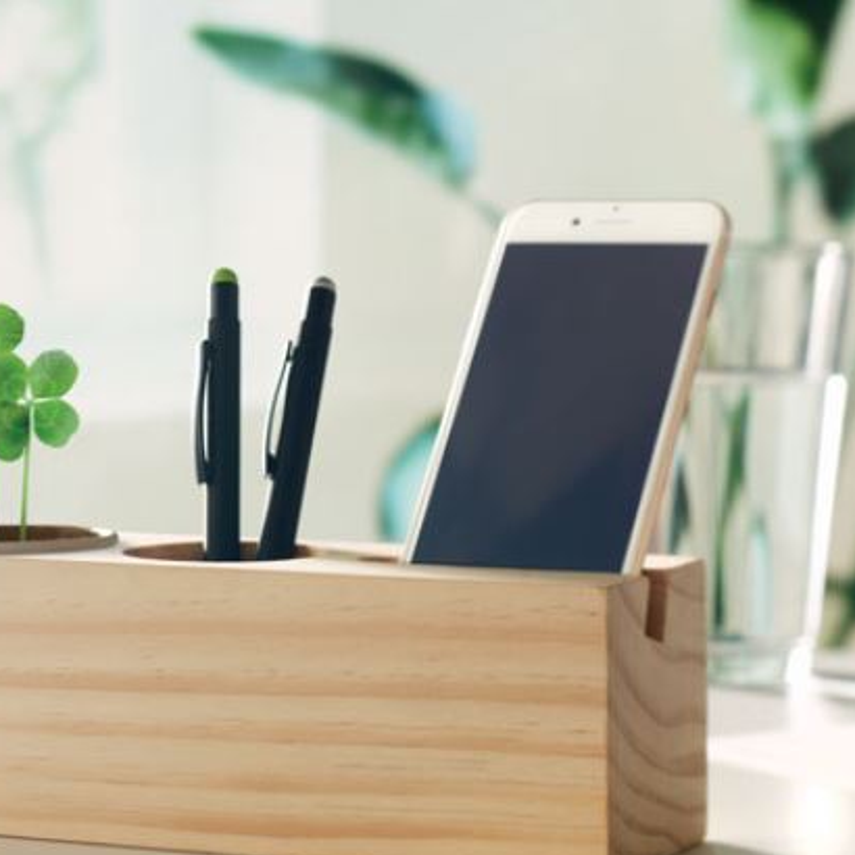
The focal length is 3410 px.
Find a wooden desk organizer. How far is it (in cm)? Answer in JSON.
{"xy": [270, 705], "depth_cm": 95.4}
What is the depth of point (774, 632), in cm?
127.0
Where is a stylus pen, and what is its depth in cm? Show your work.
Location: (220, 420)
Endpoints: (220, 559), (222, 267)
Size in the image = sqrt((222 - 220)**2 + (559 - 267)**2) = 292 px
Real size ~ 8.5 cm
Distance = focal length * real size / size in the image = 3410 * 8.5 / 292 = 99.3 cm
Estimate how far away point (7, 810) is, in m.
0.989
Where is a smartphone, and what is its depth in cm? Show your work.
Location: (572, 388)
Endpoints: (497, 564), (651, 201)
Size in the image = sqrt((651 - 497)**2 + (564 - 201)**2) = 394 px
Real size ~ 11.1 cm
Distance = focal length * real size / size in the image = 3410 * 11.1 / 394 = 96.1 cm
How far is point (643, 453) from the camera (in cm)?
94.4
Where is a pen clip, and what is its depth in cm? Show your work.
Location: (201, 416)
Endpoints: (201, 484), (203, 340)
Size in the image = sqrt((203 - 201)**2 + (484 - 340)**2) = 144 px
Real size ~ 4.2 cm
Distance = focal length * real size / size in the image = 3410 * 4.2 / 144 = 99.5 cm
